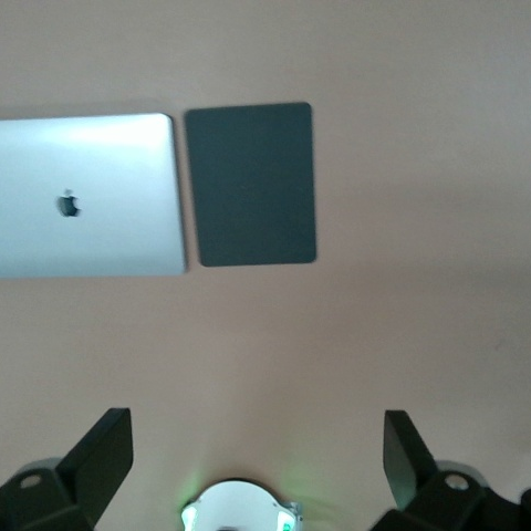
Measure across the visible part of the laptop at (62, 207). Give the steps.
True size ≈ 21.1 cm
Opposite edges: (59, 118), (66, 275)
Size in the image = √((66 − 59)² + (275 − 118)²) = 157 px
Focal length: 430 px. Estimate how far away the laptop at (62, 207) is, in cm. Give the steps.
Depth = focal length × true size / size in the image = 430 × 21.1 / 157 = 57.8 cm
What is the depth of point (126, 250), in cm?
58.8
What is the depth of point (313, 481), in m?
0.700
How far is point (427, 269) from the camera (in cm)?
58.6
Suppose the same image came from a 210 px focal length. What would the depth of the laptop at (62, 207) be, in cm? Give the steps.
Depth = focal length × true size / size in the image = 210 × 21.1 / 157 = 28.2 cm
